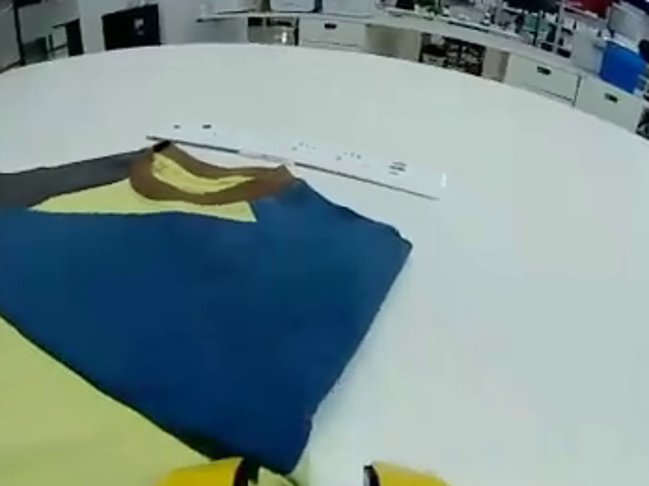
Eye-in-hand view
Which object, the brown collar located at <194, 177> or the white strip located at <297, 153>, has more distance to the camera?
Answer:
The white strip.
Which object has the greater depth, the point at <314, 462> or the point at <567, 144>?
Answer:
The point at <567, 144>.
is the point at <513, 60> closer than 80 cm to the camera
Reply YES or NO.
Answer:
NO.
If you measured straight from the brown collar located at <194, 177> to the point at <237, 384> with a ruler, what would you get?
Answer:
18.4 cm.
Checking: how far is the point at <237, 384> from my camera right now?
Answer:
14.6 cm.
